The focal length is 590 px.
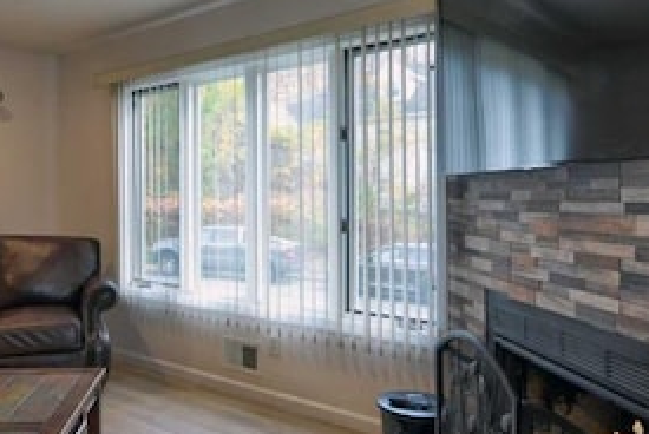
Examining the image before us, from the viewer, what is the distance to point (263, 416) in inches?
131

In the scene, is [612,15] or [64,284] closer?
[612,15]

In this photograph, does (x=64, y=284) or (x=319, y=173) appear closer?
(x=319, y=173)

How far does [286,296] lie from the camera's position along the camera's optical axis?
336cm

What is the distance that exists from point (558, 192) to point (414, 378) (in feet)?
4.56

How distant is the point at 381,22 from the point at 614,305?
5.66 feet

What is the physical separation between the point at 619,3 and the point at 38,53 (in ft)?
14.2

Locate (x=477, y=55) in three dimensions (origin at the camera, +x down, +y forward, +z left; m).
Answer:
(-0.58, 2.21, -0.52)

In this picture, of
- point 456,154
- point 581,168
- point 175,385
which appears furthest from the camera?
point 175,385

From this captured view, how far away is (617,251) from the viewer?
5.50 ft

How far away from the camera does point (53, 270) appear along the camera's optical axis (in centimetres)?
383

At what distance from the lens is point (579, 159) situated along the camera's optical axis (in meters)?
1.65

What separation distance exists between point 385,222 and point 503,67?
1.11 m

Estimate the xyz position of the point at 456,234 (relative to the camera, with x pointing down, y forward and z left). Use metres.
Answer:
(0.07, 2.71, -0.54)

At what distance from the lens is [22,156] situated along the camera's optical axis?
4.41 meters

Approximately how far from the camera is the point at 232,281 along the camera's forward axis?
12.0ft

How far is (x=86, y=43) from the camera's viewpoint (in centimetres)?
433

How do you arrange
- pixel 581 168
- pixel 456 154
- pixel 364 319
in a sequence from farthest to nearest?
pixel 364 319, pixel 456 154, pixel 581 168

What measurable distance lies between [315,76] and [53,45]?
8.13 ft

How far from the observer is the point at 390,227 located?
2963 millimetres

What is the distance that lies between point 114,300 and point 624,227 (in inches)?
112

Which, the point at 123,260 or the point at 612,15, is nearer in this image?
the point at 612,15

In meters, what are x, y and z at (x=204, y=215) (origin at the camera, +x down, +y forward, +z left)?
(-0.01, 3.75, 0.80)
